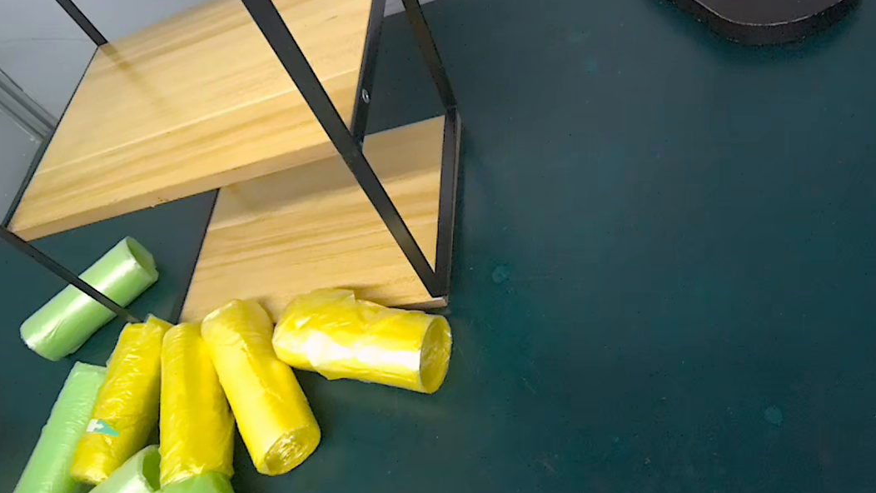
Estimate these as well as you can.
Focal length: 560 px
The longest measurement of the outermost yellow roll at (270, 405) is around 14.3 cm.
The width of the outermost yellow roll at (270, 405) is 5.2 cm.
